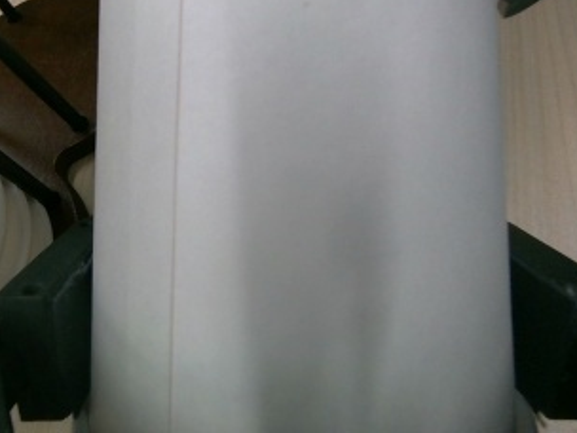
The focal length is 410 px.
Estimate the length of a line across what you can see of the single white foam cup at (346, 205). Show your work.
Actual span ≈ 6.5 cm
Endpoints: (95, 205), (503, 205)
Span in pixels = 503 - 95 = 408 px
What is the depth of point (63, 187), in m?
0.175
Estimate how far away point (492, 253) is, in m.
0.061
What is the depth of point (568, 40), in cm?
17.5
